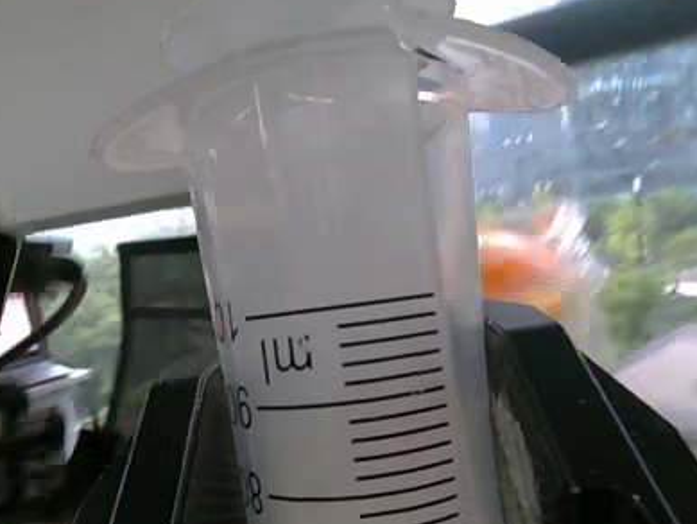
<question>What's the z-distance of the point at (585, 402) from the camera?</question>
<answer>7.3 centimetres</answer>
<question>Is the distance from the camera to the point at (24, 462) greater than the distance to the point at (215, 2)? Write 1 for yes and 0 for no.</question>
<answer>1</answer>
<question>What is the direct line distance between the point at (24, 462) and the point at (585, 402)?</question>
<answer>17.0 centimetres</answer>
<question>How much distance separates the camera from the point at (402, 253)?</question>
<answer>8.3 centimetres</answer>
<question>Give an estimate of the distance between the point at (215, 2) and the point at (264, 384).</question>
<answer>4.6 centimetres</answer>
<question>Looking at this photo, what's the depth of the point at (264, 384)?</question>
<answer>8.3 centimetres</answer>
